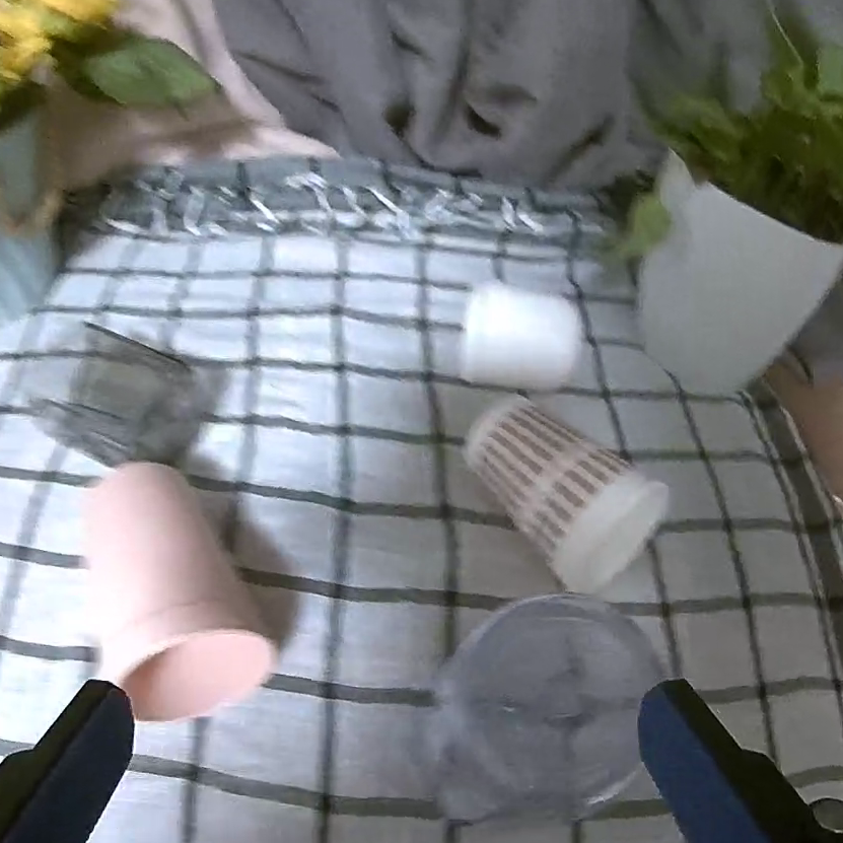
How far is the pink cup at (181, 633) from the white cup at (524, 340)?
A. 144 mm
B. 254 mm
B
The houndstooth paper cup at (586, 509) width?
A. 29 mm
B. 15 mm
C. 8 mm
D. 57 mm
D
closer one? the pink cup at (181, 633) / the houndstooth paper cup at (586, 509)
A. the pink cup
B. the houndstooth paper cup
A
